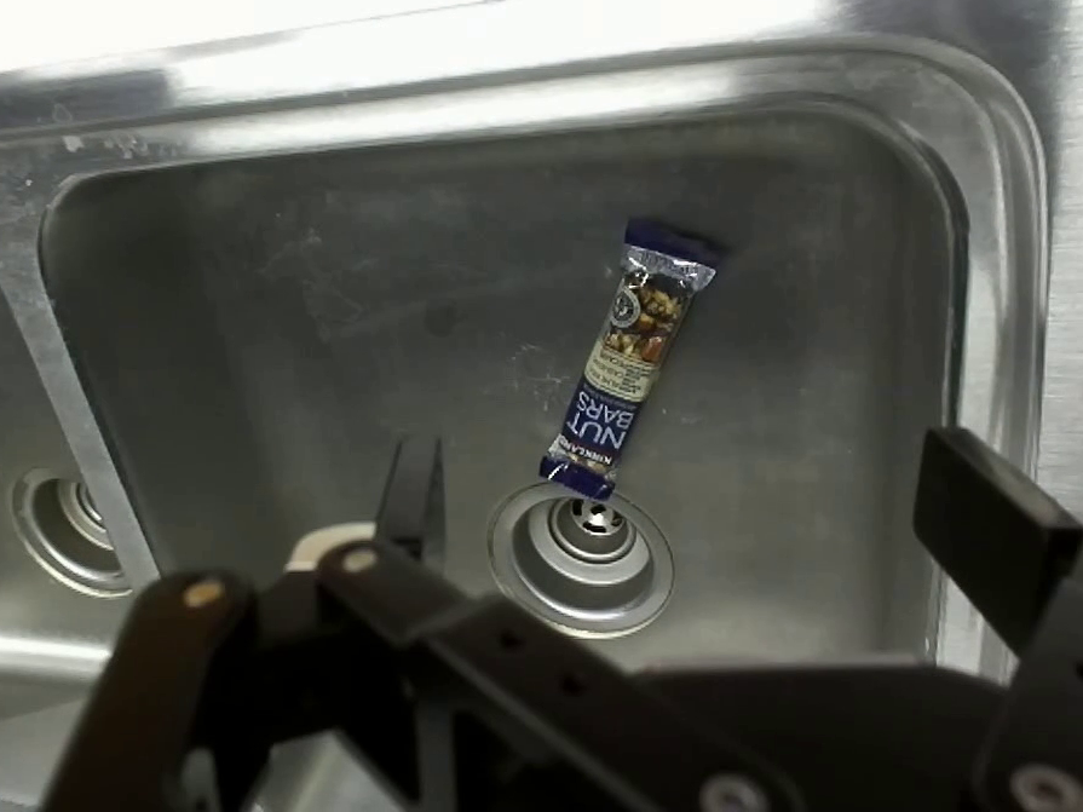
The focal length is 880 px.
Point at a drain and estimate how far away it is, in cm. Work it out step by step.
Location: (579, 550)
Opposite edges: (488, 545), (672, 579)
Apparent size = sqrt((672 - 488)^2 + (579 - 545)^2) = 187 px
Real size ≈ 11.3 cm
Depth = focal length * real size / apparent size = 880 * 11.3 / 187 = 53.2 cm
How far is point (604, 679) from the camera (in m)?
0.086
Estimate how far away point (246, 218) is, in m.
0.473
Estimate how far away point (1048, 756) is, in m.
0.074
